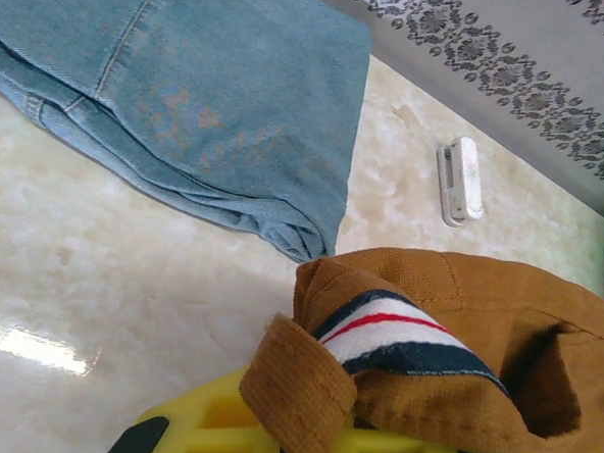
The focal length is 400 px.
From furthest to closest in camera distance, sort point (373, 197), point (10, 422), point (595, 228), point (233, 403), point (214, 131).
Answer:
point (595, 228)
point (373, 197)
point (214, 131)
point (10, 422)
point (233, 403)

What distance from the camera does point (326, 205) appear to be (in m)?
0.356

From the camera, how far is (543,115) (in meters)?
0.530

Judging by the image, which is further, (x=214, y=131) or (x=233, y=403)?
(x=214, y=131)

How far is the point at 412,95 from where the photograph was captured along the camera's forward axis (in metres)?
0.519

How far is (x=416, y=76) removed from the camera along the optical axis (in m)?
0.523

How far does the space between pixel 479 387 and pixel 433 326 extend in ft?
0.044

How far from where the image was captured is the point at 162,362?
314 millimetres

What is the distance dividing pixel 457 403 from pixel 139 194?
0.325m

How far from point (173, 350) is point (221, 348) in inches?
1.53

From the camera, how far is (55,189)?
313mm

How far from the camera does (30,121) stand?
0.318 metres

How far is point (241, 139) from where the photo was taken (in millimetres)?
355

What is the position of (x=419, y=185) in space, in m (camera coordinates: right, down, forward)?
(0.142, -0.050, 0.484)

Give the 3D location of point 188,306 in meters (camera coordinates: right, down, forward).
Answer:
(-0.095, 0.067, 0.333)

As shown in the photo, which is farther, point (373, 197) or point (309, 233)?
point (373, 197)

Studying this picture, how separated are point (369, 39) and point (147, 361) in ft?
1.322

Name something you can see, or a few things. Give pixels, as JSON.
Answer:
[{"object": "trousers", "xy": [471, 319]}]
